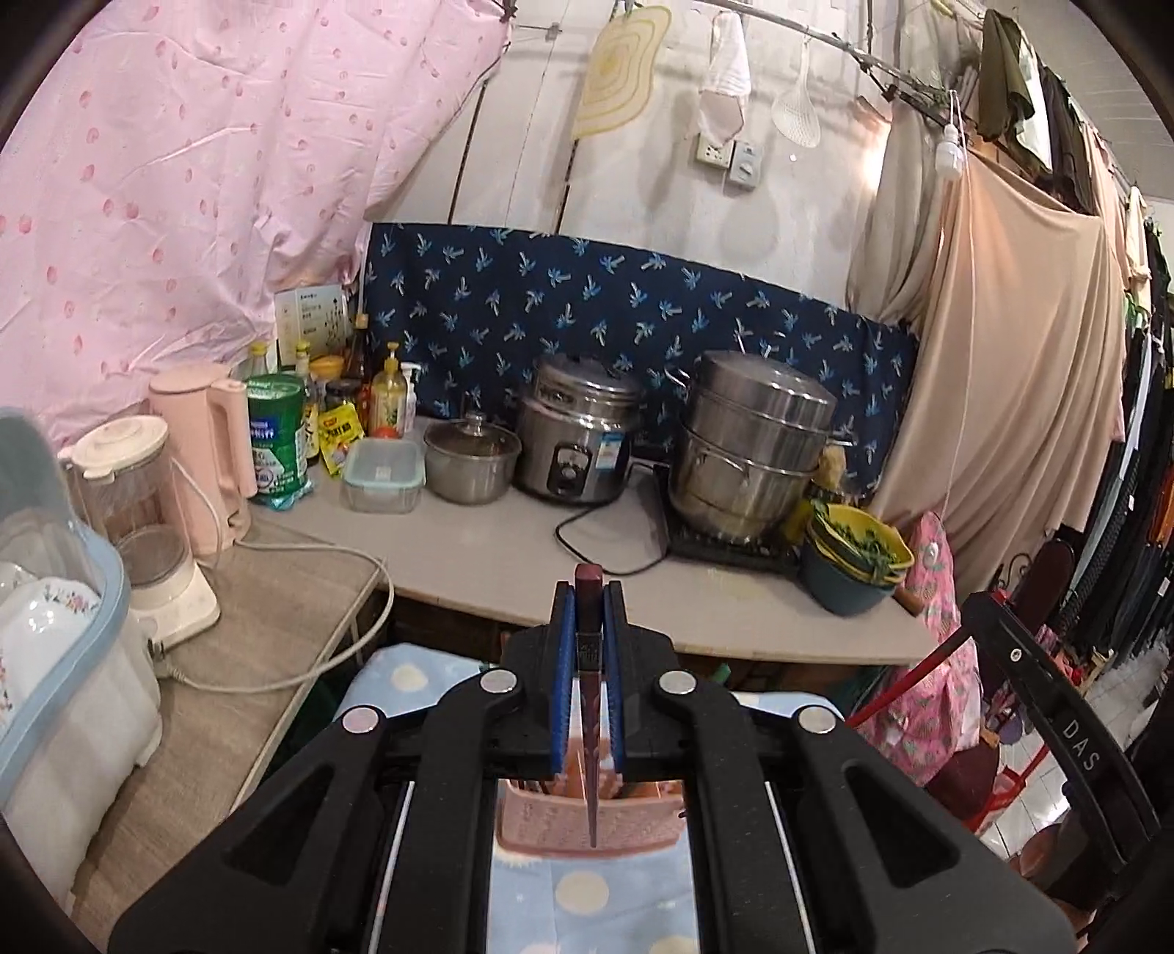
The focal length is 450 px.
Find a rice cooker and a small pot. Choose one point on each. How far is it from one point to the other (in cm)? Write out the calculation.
Rice cooker: pixel (580, 415), depth ~ 81.2 cm
Small pot: pixel (470, 459), depth ~ 77.8 cm
Gap across the image ~ 20.9 cm
Depth gap = 81.2 - 77.8 = 3.4 cm
Straight-line distance = sqrt(gap across the image**2 + depth gap**2) = sqrt(20.9**2 + 3.4**2) = 21.2 cm
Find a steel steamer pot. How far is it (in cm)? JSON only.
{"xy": [756, 432], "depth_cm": 71.5}
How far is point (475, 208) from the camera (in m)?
0.987
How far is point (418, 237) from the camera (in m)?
0.928
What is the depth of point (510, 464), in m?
0.841
